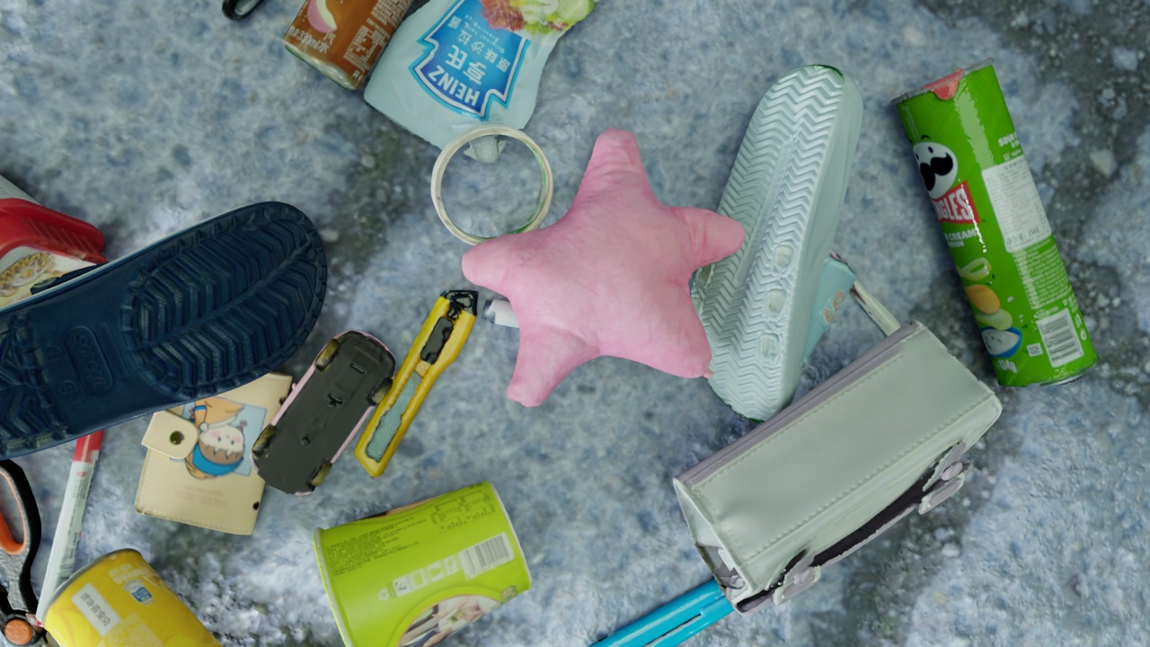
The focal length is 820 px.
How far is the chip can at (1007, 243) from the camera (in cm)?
60.6
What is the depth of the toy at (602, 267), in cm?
56.1
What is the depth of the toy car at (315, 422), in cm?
57.5
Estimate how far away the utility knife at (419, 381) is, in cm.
59.3
